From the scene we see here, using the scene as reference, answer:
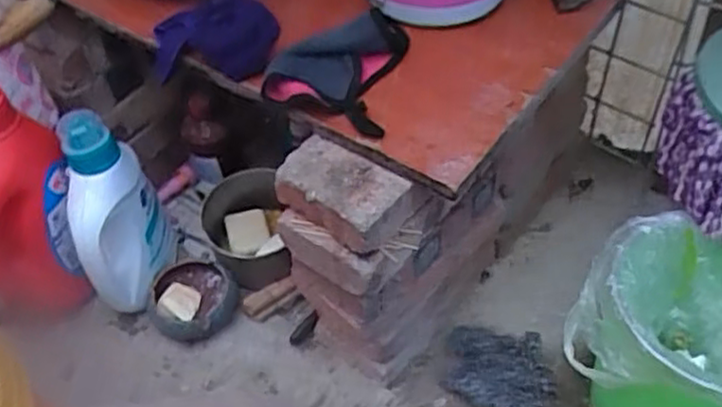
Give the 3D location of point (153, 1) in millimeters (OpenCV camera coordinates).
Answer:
(-213, -209, 759)

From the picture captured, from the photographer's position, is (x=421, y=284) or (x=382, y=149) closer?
(x=382, y=149)

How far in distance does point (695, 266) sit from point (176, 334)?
1.917 ft

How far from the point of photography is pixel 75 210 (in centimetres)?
82.4

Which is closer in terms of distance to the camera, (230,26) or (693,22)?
(230,26)

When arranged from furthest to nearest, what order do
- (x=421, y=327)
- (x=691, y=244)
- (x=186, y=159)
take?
(x=186, y=159) → (x=421, y=327) → (x=691, y=244)

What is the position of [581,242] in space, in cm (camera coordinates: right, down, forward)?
(28.5, 5.1, 90.2)

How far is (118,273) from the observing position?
33.55 inches

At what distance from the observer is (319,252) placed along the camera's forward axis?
674 millimetres

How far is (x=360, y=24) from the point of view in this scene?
68.3 cm

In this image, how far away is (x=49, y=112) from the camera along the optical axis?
897 millimetres

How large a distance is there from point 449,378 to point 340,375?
0.128 meters

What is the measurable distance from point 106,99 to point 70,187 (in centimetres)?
18.4

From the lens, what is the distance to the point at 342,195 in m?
0.626

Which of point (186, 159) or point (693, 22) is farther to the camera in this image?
point (186, 159)

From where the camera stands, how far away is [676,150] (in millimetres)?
695

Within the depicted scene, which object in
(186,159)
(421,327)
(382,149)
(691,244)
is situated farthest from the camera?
(186,159)

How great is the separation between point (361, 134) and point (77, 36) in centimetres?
42.5

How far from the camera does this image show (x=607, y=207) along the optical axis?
0.968 meters

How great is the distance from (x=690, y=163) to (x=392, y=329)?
34.5 cm

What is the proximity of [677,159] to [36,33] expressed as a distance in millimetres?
724

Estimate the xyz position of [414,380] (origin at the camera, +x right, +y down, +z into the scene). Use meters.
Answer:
(0.065, 0.210, 0.843)

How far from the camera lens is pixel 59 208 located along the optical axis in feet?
2.692
